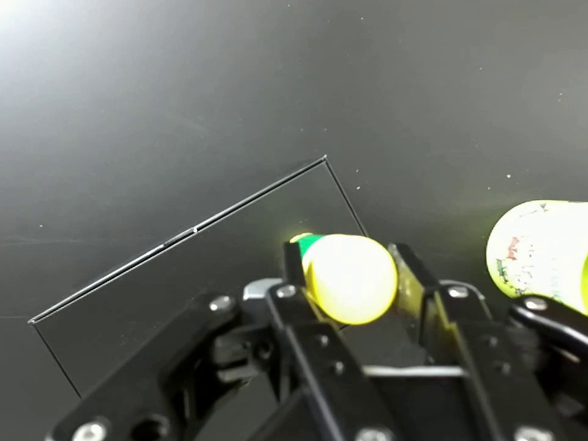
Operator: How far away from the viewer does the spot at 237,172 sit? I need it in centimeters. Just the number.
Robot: 33.7
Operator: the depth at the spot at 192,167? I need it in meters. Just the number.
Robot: 0.332
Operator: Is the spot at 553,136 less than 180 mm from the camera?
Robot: no
